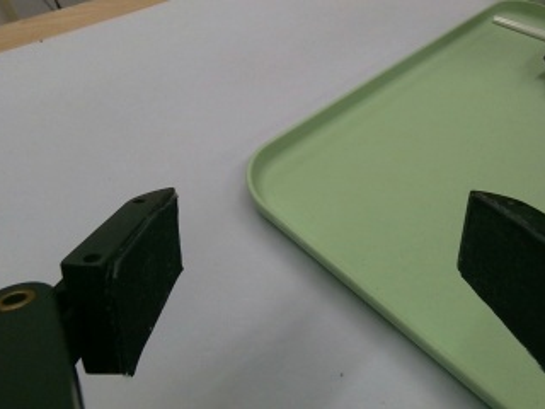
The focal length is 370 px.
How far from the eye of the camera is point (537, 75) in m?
0.296

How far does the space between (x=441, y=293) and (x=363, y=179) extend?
78 mm

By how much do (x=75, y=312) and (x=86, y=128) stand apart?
21.4 cm

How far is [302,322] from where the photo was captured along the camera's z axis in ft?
0.544

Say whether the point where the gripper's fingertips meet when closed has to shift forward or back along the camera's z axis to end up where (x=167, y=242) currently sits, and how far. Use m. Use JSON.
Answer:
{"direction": "back", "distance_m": 0.020}

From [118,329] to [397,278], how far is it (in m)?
0.141

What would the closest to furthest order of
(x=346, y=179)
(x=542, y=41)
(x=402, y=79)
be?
(x=346, y=179) → (x=402, y=79) → (x=542, y=41)

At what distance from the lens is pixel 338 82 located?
28.5cm

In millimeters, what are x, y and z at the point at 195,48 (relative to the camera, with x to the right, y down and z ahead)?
(-65, -132, 313)

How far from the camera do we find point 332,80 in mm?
286

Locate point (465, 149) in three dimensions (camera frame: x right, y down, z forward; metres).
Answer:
(0.127, -0.036, 0.238)

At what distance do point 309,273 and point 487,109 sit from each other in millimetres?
192

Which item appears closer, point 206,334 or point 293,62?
point 206,334

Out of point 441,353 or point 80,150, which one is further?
point 80,150

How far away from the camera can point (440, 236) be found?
0.194m

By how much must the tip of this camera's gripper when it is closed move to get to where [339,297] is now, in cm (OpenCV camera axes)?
(1.9, 4.2, 6.2)

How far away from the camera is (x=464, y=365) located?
5.98 inches

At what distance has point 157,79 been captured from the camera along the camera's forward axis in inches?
11.23

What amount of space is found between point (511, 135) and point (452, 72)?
0.078 metres

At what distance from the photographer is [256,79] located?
0.286m

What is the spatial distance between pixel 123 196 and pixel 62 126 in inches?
3.24

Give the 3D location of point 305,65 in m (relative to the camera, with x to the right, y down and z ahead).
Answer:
(0.027, -0.113, 0.299)

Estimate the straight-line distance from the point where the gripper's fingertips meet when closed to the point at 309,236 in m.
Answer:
0.082

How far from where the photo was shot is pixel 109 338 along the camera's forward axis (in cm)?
6.8

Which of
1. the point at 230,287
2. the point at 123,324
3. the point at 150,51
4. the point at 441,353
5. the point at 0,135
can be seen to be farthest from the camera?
the point at 150,51

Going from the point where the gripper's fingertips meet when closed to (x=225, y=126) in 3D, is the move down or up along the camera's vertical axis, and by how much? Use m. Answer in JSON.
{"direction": "up", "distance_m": 0.054}
